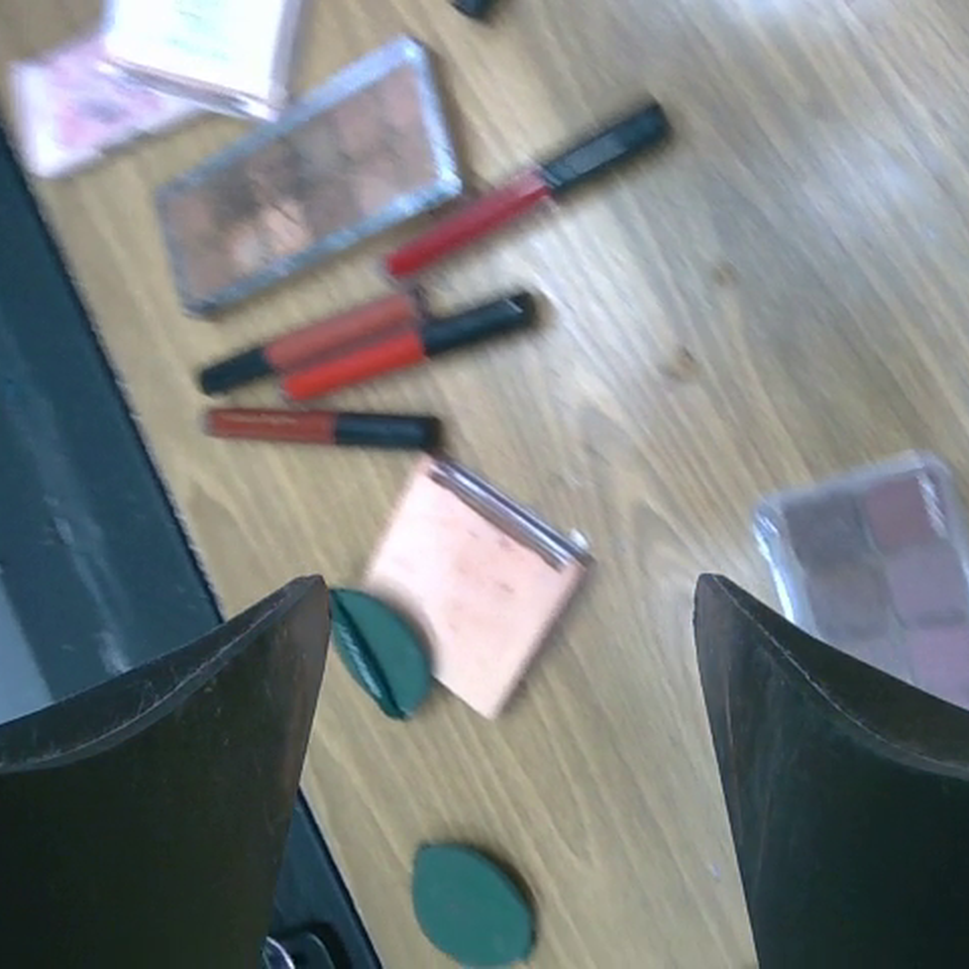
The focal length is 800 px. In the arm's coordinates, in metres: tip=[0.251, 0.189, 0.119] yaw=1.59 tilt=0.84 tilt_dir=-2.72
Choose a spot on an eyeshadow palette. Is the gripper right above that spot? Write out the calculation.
Eyeshadow palette: at (358, 160)
Going straight down, the gripper lands at: (659, 513)
Error right in the image ≈ -0.102 m
Error up in the image ≈ 0.117 m
Image right, in the arm's axes = (cos(yaw), sin(yaw)) = (cos(1.59), sin(1.59)) = (-0.019, 1.000)
Image up, in the arm's axes = (-sin(yaw), cos(yaw)) = (-1.000, -0.019)
Move = error right × image right + error up × image up = -0.102 × (-0.019, 1.000) + 0.117 × (-1.000, -0.019) = (-0.115, -0.104) m
Target = tip + move = (0.251, 0.189) + (-0.115, -0.104) = (0.136, 0.085) m
Distance to move = √((-0.115)² + (-0.104)²) = 0.155 m
Lined up (within 0.02 m)? 0.155 ≥ 0.02, so no
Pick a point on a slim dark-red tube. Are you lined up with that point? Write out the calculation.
Slim dark-red tube: at (523, 192)
Going straight down, the gripper lands at: (659, 513)
Error right in the image ≈ -0.038 m
Error up in the image ≈ 0.098 m
Image right, in the arm's axes = (cos(yaw), sin(yaw)) = (cos(1.59), sin(1.59)) = (-0.019, 1.000)
Image up, in the arm's axes = (-sin(yaw), cos(yaw)) = (-1.000, -0.019)
Move = error right × image right + error up × image up = -0.038 × (-0.019, 1.000) + 0.098 × (-1.000, -0.019) = (-0.097, -0.040) m
Target = tip + move = (0.251, 0.189) + (-0.097, -0.040) = (0.154, 0.149) m
Distance to move = √((-0.097)² + (-0.040)²) = 0.105 m
Lined up (within 0.02 m)? 0.105 ≥ 0.02, so no
